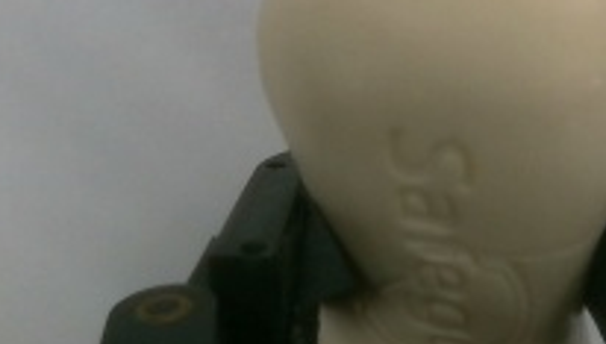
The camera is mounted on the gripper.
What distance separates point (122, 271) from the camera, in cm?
16.5 cm
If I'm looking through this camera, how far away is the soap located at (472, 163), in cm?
7.3 cm
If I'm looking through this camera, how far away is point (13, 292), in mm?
170 mm
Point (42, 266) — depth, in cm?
16.6 cm
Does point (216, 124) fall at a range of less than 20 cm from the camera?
Yes
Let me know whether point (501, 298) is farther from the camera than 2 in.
Yes
